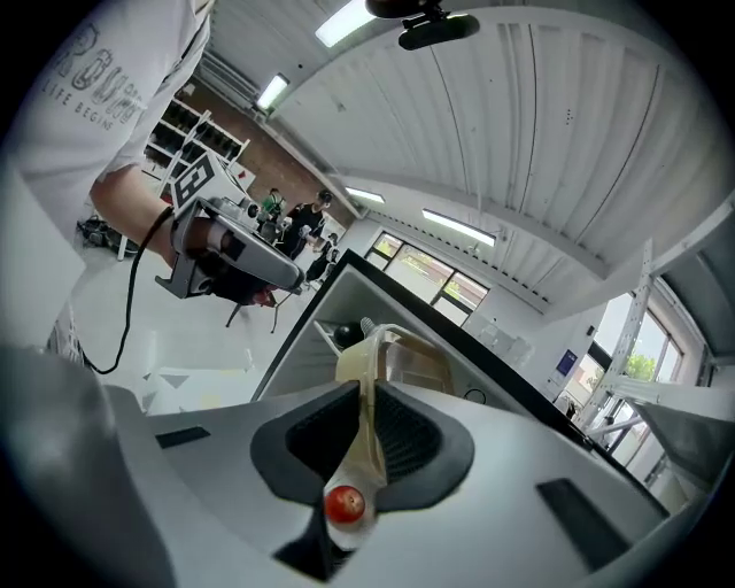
From this vantage point, how far off is the container located at <403, 354>? Answer: 0.14 metres
Camera distance of pixel <438, 399>? Answer: 0.08 metres
Depth reading at pixel <423, 316>? Answer: 0.20 metres
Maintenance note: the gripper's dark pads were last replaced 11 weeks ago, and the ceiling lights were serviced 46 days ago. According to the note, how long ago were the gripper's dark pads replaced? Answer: The gripper's dark pads were replaced 11 weeks ago.
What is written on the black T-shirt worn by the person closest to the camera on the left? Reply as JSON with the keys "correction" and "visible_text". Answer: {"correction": "The T-shirt of the closest person on the left is white, not black.", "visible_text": "LIFE BEGINS"}
Would you say pixel <250, 332> lies more than 0.7 metres from where the camera is? Return a boolean. Answer: True
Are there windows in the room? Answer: Yes, there are large windows with dark frames.
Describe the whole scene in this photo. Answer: A fisheye view from a gripper shows it holding a pale, translucent utensil by its handle, with an open grey bin just beyond. A person in a white printed T-shirt stands on the left with a handheld device at their arm, and other people are further back. The setting is a bright, workshop-like room with a white ribbed ceiling, strip lights and large windows.
